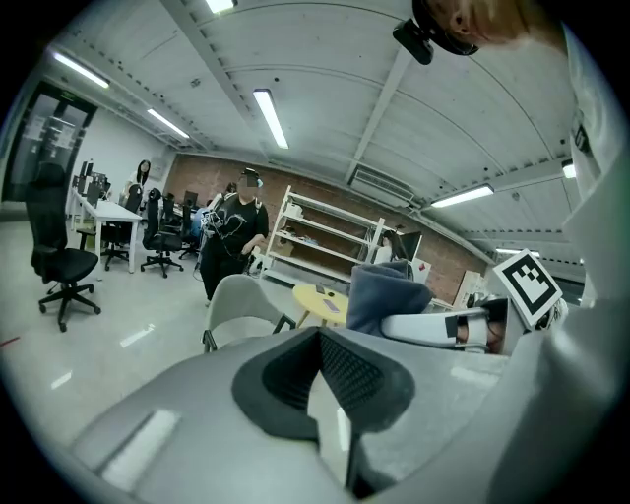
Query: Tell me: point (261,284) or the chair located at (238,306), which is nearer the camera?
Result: The chair located at (238,306).
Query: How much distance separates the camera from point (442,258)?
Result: 10.7 feet.
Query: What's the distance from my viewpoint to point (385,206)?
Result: 10.3 feet.
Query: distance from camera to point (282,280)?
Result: 10.5 feet.
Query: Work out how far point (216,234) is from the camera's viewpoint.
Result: 4.0 feet.
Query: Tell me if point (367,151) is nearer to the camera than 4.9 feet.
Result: No.
